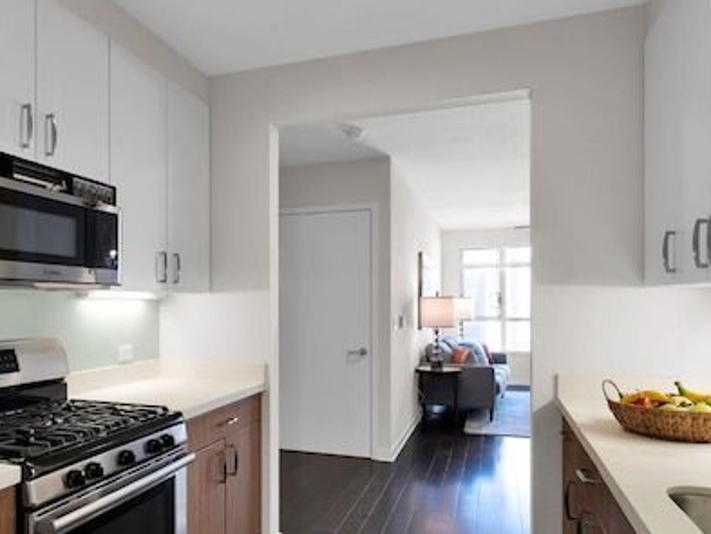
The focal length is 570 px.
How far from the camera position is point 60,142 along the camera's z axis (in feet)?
6.39

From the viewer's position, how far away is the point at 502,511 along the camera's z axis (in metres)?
3.60

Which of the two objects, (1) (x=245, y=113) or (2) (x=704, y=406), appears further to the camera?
(1) (x=245, y=113)

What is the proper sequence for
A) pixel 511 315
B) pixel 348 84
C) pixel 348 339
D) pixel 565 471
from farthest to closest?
pixel 511 315
pixel 348 339
pixel 348 84
pixel 565 471

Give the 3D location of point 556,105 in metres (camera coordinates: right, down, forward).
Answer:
(0.85, -0.69, 2.65)

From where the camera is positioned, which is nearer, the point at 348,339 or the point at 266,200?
the point at 266,200

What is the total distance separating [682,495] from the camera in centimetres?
139

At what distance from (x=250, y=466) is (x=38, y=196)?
5.44 ft

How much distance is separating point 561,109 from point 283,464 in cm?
328

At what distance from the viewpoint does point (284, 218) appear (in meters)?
5.07

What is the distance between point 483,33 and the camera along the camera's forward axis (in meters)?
2.75

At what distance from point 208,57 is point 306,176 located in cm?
223

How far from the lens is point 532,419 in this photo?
2.56 meters

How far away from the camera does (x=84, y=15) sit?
2.18m

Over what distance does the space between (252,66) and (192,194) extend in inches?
29.6

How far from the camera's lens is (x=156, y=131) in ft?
8.34

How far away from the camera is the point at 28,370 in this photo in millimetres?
2008

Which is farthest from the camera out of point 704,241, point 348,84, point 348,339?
point 348,339

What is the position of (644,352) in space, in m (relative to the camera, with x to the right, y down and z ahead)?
(1.19, 0.36, 2.51)

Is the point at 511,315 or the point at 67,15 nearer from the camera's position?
the point at 67,15

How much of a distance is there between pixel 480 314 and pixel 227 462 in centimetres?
748

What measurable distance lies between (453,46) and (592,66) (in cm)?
60

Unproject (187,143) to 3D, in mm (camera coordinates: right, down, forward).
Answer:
(-853, -616, 2805)
